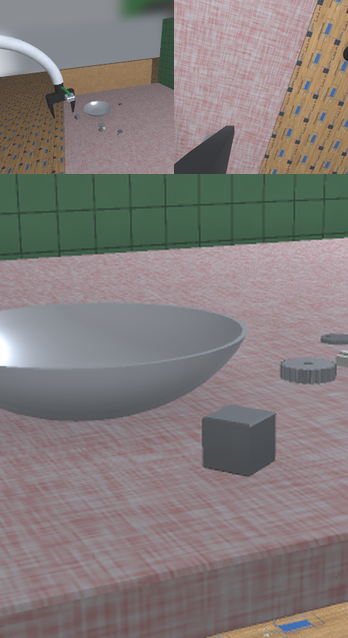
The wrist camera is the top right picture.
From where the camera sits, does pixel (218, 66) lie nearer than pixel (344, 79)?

yes

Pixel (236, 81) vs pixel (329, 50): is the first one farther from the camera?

no

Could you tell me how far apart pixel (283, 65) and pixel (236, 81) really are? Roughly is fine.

roughly 7cm

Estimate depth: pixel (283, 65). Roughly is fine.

Around 21cm.

